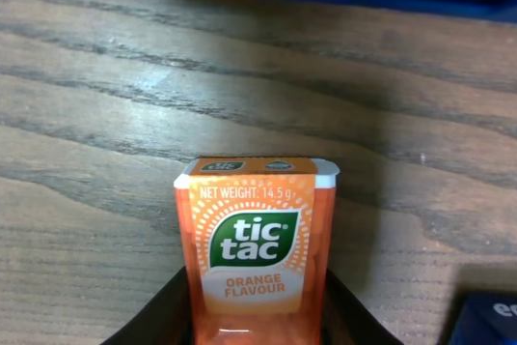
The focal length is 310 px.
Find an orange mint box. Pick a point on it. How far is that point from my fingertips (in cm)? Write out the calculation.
Where the fingertips would meet: pixel (251, 287), depth ≈ 9.6 cm
Orange mint box: pixel (256, 201), depth ≈ 7.2 cm
Forward = object depth − fingertip depth = 7.2 − 9.6 = -2.4 cm
Right of the fingertips ≈ 0.1 cm
Down from the fingertips ≈ -2.9 cm
Distance = √(forward² + right² + down²) = √((-2.4)² + 0.1² + (-2.9)²) = 3.8 cm
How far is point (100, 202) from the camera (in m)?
0.091
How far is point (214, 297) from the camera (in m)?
0.078
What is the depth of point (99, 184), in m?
0.090
